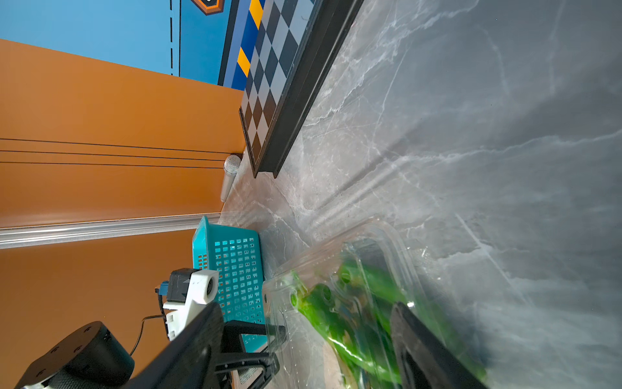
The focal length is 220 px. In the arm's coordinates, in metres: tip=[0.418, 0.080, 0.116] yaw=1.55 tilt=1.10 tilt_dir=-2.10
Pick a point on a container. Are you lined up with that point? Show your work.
Container: at (335, 339)
Where the gripper would land if it went straight down: (439, 270)
Error right in the image ≈ -0.059 m
Error up in the image ≈ -0.064 m
Image right, in the arm's axes = (cos(yaw), sin(yaw)) = (cos(1.55), sin(1.55)) = (0.021, 1.000)
Image up, in the arm's axes = (-sin(yaw), cos(yaw)) = (-1.000, 0.021)
Move = error right × image right + error up × image up = -0.059 × (0.021, 1.000) + (-0.064) × (-1.000, 0.021) = (0.063, -0.060) m
Target = tip + move = (0.418, 0.080) + (0.063, -0.060) = (0.481, 0.020) m
Distance to move = √(0.063² + (-0.060)²) = 0.087 m
Lined up (within 0.02 m)? 0.087 ≥ 0.02, so no
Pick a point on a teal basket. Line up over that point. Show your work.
Teal basket: at (225, 247)
Where the gripper would land if it went straight down: (439, 270)
Error right in the image ≈ -0.339 m
Error up in the image ≈ -0.054 m (as if seen from straight overhead; perspective puts the point's pixel above the landing spot)
Image right, in the arm's axes = (cos(yaw), sin(yaw)) = (cos(1.55), sin(1.55)) = (0.021, 1.000)
Image up, in the arm's axes = (-sin(yaw), cos(yaw)) = (-1.000, 0.021)
Move = error right × image right + error up × image up = -0.339 × (0.021, 1.000) + (-0.054) × (-1.000, 0.021) = (0.047, -0.340) m
Target = tip + move = (0.418, 0.080) + (0.047, -0.340) = (0.465, -0.260) m
Distance to move = √(0.047² + (-0.340)²) = 0.343 m
Lined up to begin with (within 0.02 m)? 0.343 ≥ 0.02, so no
